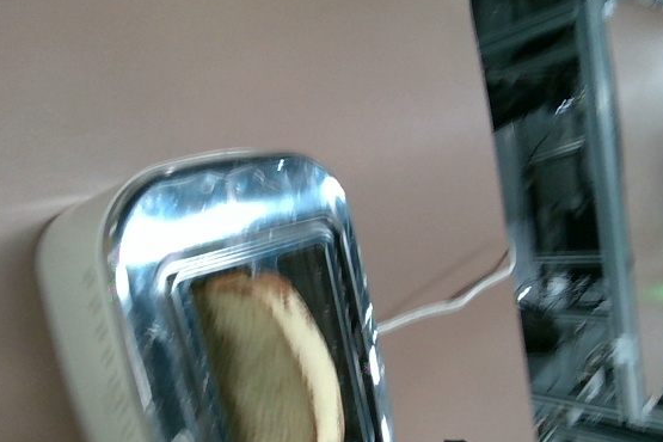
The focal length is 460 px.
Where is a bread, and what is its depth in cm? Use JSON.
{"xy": [270, 369], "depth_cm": 22.9}
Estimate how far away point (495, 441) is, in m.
0.748
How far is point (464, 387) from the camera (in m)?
0.687
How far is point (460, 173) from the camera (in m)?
0.677
